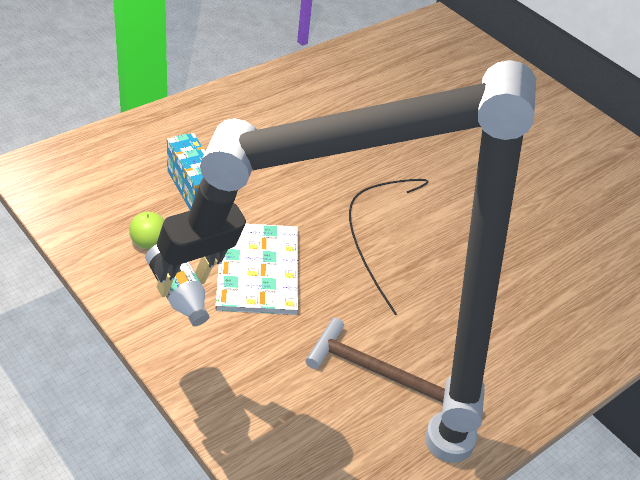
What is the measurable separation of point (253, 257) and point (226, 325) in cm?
17.2

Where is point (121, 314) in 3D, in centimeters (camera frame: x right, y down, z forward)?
(-36.9, 13.8, 168.3)

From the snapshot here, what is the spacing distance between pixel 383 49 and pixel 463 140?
15.89 inches

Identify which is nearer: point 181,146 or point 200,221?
point 200,221

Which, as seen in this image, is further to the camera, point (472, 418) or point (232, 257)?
point (232, 257)

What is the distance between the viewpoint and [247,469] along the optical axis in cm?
148.2

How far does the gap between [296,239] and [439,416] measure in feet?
1.62

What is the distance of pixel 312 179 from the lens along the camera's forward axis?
6.591ft

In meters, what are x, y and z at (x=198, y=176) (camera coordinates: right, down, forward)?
(-0.247, -0.129, 1.838)

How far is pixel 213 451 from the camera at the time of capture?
1.50 metres

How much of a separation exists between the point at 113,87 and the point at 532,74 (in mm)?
2890

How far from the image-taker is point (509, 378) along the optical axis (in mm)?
1671

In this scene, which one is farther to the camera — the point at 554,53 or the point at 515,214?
the point at 554,53

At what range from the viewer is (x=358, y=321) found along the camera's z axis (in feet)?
5.68

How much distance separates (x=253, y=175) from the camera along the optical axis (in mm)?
1998

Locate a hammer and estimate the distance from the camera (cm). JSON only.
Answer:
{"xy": [367, 362], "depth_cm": 163.5}

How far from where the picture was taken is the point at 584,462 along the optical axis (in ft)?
8.73

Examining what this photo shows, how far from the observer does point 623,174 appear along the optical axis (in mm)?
2136
